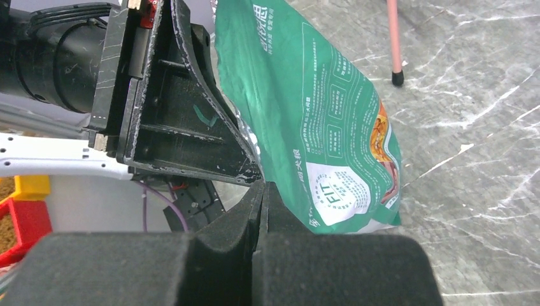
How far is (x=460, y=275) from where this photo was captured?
1.339 feet

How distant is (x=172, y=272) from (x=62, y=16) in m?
0.207

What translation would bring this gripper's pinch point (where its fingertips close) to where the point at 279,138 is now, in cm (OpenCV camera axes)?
(0.9, -2.7, 3.7)

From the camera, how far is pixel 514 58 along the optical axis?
44.1cm

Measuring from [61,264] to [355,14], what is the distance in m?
0.616

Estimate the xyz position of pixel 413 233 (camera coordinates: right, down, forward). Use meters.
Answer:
(0.222, 0.130, 0.439)

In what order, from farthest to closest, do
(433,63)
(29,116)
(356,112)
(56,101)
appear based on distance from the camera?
(29,116)
(433,63)
(356,112)
(56,101)

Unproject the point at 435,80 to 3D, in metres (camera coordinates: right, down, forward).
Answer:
(0.277, -0.124, 0.474)

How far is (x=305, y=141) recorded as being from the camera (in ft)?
0.711

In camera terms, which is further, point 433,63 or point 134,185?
point 134,185

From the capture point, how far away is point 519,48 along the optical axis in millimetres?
442

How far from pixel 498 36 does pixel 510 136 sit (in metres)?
0.171

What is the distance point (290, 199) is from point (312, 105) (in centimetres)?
8.7

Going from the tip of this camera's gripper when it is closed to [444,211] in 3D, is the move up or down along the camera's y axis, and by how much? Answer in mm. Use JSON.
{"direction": "down", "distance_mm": 75}

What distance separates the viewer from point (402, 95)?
0.486 metres

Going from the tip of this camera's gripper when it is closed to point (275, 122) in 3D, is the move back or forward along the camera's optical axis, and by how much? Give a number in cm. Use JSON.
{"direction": "forward", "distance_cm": 3.7}

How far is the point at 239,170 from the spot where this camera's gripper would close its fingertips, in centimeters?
3.2

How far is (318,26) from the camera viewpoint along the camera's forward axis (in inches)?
22.26

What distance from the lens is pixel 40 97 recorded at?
174 mm

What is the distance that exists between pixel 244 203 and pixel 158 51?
104mm

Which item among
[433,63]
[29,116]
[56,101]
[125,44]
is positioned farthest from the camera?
[29,116]

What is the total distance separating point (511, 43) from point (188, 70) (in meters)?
0.539

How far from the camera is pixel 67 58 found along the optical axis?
16.4 cm

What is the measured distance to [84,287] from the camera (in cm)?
2.9

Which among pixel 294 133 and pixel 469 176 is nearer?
pixel 294 133

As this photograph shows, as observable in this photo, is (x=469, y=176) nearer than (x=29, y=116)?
Yes

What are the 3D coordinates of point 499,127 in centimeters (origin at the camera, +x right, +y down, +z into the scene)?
(35.3, -3.9, 42.9)
